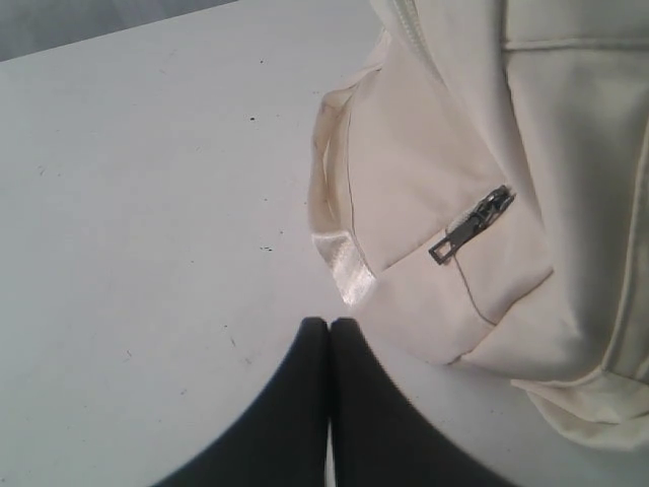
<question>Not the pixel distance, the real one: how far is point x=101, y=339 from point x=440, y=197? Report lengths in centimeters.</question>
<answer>Straight line: 22.5cm.</answer>
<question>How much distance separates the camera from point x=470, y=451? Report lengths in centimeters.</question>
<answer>Looks like 22.7cm.</answer>
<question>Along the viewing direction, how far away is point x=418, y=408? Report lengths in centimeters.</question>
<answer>Point x=418, y=408 sits about 24.4cm away.</answer>
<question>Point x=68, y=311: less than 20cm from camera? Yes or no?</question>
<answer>no</answer>
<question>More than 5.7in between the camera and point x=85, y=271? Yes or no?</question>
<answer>yes</answer>
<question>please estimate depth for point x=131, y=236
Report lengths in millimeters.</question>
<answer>About 373mm.</answer>
